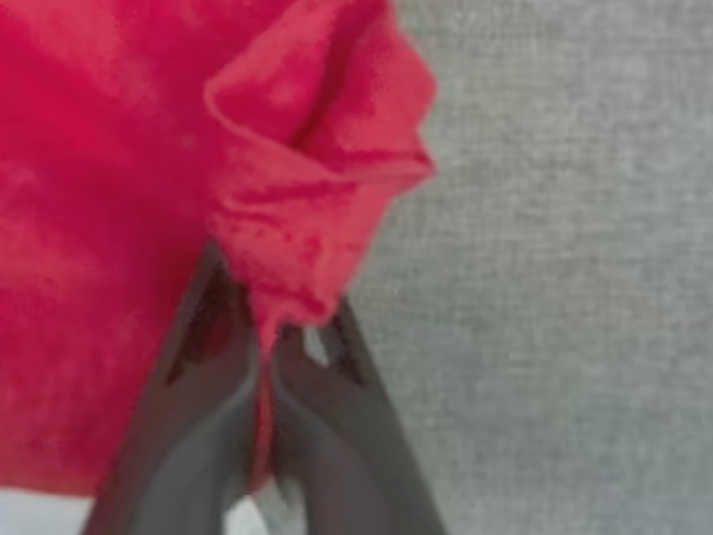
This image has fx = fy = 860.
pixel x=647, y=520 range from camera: 153 mm
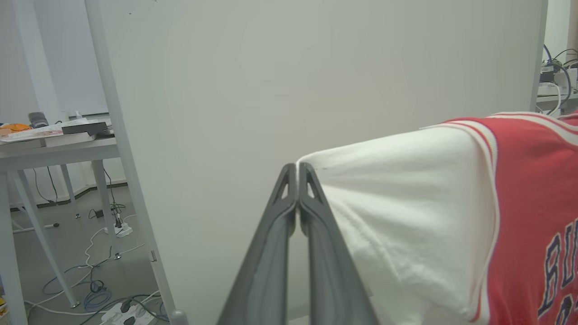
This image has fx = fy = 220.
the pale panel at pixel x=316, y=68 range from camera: 504 mm
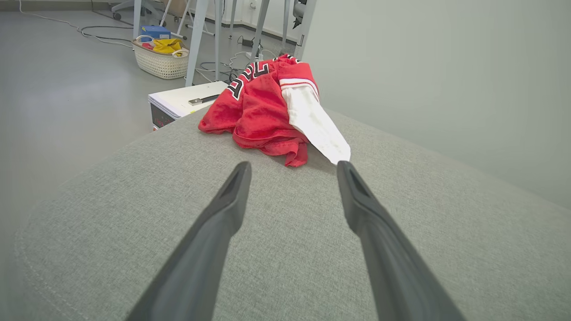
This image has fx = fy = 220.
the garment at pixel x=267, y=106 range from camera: 288 mm
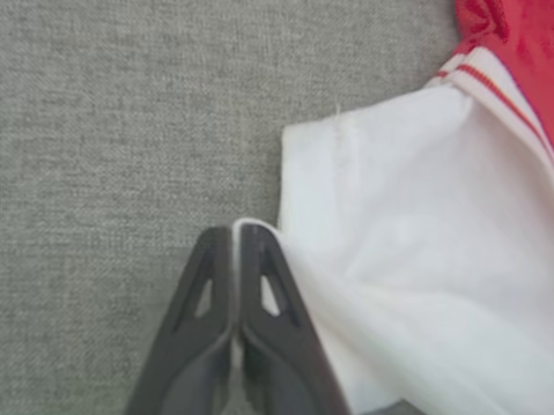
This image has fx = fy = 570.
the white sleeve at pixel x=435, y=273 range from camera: 138 mm
